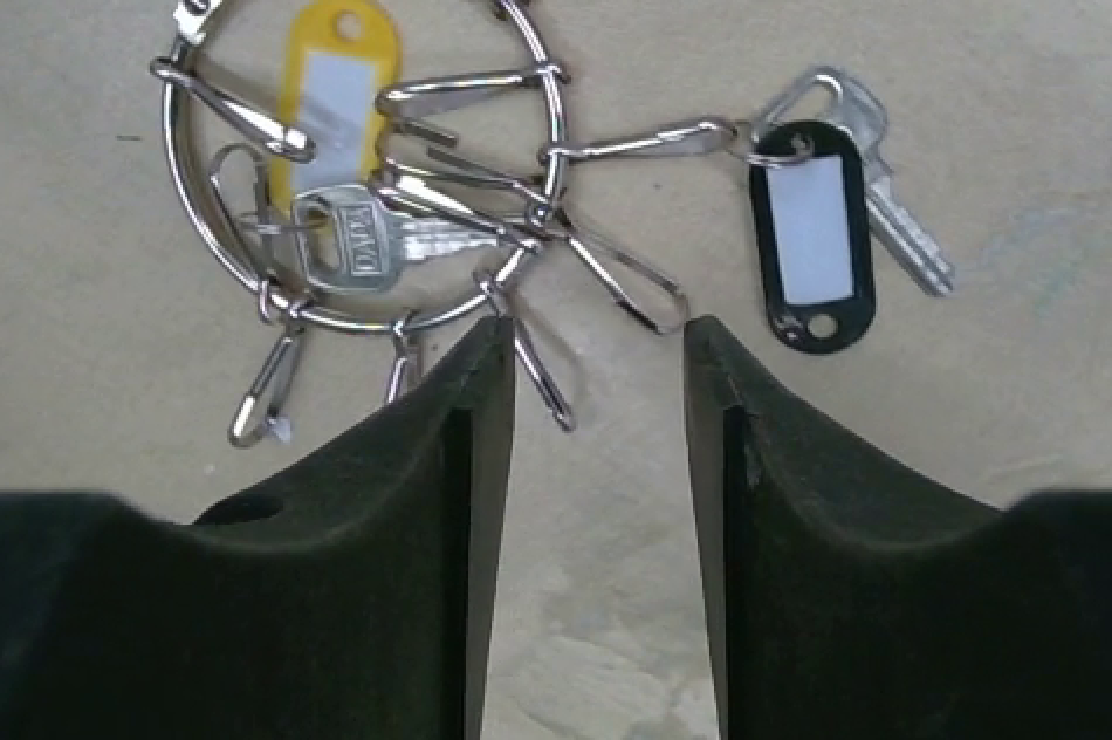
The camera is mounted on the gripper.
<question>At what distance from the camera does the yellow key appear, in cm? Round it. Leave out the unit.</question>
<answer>18</answer>
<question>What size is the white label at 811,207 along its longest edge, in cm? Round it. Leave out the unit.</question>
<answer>3</answer>
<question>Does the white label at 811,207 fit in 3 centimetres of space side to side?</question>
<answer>Yes.</answer>
